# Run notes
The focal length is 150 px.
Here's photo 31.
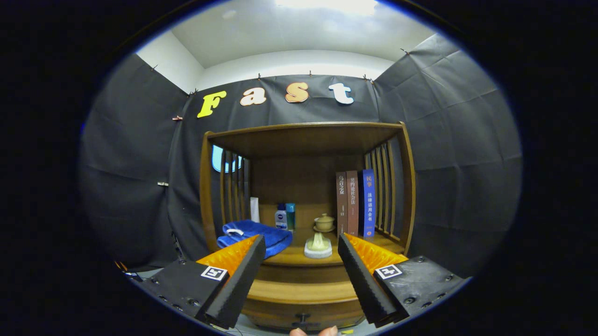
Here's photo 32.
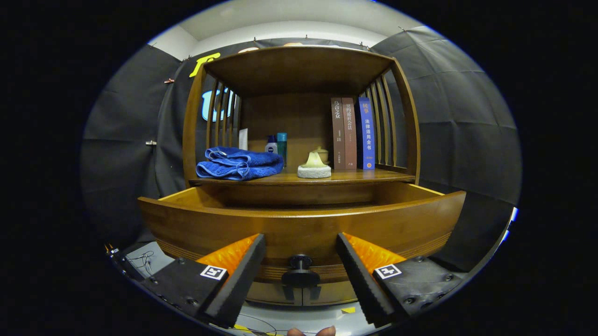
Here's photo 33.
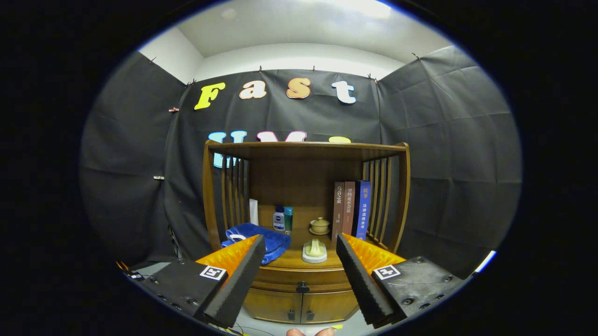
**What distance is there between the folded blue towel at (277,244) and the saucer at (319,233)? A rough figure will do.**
222mm

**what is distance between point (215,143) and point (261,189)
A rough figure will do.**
380mm

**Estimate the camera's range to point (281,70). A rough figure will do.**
1076mm

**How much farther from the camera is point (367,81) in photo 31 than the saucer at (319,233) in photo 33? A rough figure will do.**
547mm

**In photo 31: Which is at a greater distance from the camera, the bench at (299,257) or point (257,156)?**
point (257,156)

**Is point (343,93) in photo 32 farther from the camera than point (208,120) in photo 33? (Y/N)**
N

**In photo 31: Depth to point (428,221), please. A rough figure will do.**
630mm

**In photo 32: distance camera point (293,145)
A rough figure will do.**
609mm

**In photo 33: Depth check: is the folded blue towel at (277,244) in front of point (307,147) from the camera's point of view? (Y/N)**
N

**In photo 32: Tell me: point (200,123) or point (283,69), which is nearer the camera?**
point (283,69)

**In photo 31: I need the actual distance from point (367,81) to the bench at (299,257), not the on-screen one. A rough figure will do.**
1644mm

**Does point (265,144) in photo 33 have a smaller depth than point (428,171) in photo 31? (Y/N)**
Y

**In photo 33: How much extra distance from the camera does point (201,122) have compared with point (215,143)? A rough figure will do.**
651mm

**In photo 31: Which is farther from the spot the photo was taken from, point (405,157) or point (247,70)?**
point (247,70)

